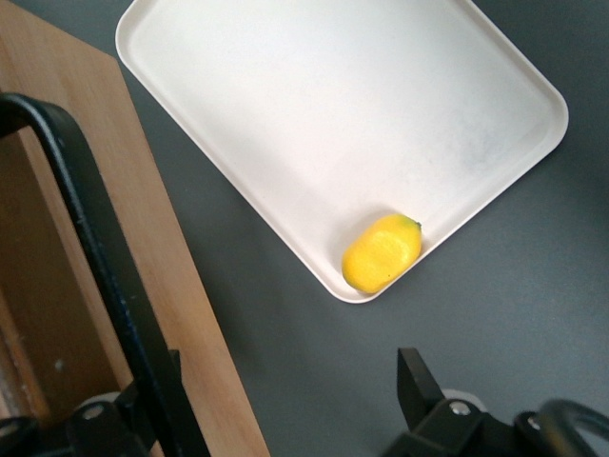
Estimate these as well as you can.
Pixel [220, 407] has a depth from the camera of 8 inches.
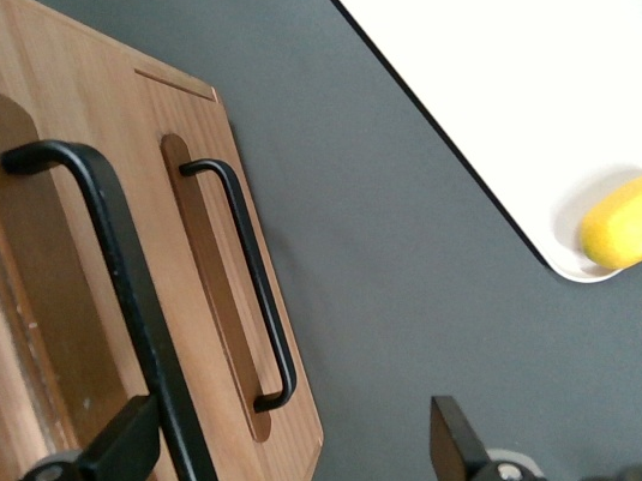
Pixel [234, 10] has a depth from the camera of 16 inches.
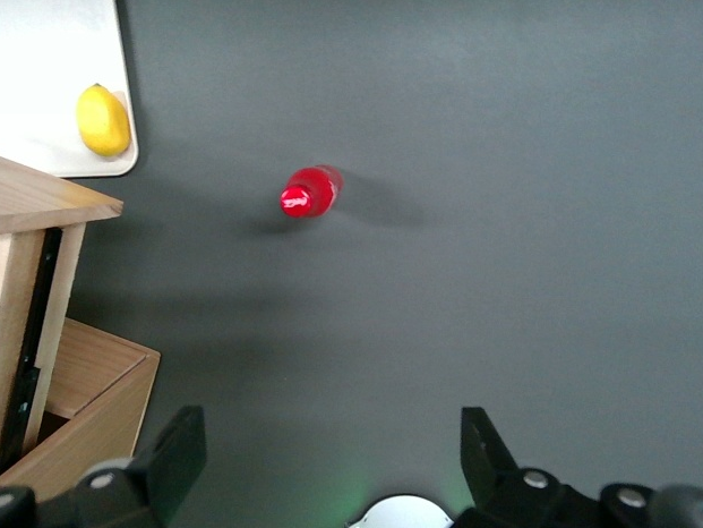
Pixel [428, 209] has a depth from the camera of 22 inches.
